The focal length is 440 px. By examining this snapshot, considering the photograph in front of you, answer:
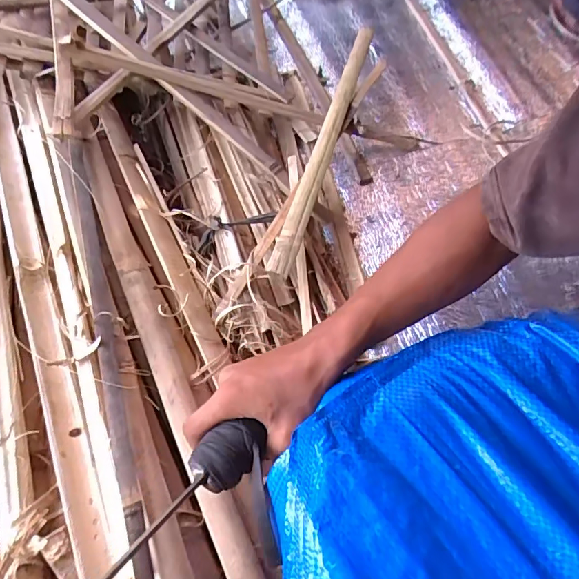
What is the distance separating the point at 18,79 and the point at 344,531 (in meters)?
0.645

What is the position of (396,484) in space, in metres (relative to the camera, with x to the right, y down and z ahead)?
(0.070, 0.128, 0.289)

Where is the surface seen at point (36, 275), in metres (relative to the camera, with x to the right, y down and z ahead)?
(-0.273, -0.015, 0.476)

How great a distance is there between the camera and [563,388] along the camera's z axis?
0.352 metres

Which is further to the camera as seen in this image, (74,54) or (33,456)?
(74,54)

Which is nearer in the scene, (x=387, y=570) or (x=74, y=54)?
(x=387, y=570)

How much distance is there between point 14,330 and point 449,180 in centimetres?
58.4

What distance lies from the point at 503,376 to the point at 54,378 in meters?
0.407

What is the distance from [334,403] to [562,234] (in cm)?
21.1

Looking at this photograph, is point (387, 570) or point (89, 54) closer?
point (387, 570)

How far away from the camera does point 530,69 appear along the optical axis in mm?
766

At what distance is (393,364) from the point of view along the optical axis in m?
0.345

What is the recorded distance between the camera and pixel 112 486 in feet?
1.326

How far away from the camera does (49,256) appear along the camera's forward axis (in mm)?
487

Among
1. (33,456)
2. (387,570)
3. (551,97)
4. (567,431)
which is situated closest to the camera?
(387,570)

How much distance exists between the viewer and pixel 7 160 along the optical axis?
53.4 centimetres

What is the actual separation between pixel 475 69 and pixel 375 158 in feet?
0.850

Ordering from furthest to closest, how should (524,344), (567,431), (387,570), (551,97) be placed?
(551,97) → (524,344) → (567,431) → (387,570)

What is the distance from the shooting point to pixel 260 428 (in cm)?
34.2

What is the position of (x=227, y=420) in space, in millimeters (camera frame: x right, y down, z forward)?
(-48, 100, 337)

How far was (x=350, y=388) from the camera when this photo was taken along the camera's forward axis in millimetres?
321

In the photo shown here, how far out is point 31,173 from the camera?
0.532 m

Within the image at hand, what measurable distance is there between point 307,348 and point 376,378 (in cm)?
6.0
